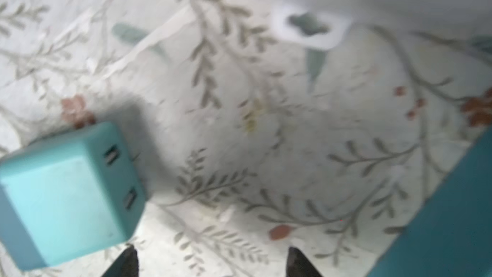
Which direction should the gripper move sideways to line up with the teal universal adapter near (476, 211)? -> right
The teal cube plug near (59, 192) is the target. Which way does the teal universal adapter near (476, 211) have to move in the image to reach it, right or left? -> left
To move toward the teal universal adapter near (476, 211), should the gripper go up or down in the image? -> up
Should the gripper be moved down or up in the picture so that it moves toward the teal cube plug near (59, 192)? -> up
